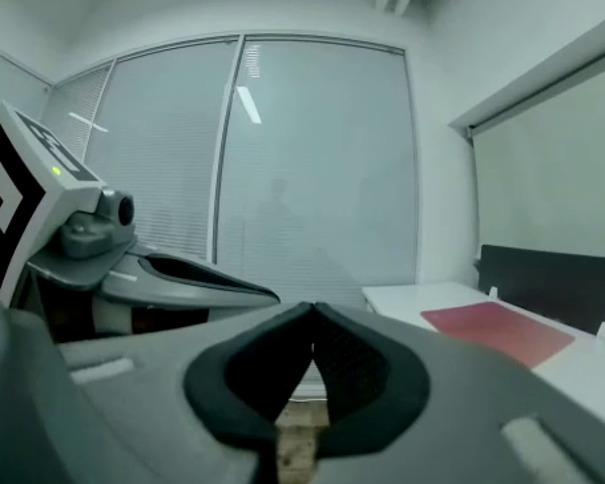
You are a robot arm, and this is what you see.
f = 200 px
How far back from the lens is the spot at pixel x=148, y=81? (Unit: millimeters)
The camera is 995 millimeters from the spot at pixel x=148, y=81.
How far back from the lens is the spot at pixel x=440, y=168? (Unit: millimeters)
The camera is 1043 millimeters from the spot at pixel x=440, y=168.
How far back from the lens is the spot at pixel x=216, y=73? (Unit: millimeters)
The camera is 991 millimeters from the spot at pixel x=216, y=73.
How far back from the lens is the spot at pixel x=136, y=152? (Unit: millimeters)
The camera is 1058 millimeters from the spot at pixel x=136, y=152.
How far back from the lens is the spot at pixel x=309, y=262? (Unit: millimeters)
The camera is 1129 millimeters from the spot at pixel x=309, y=262.
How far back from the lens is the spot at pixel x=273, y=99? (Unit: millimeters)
The camera is 1020 millimeters from the spot at pixel x=273, y=99.
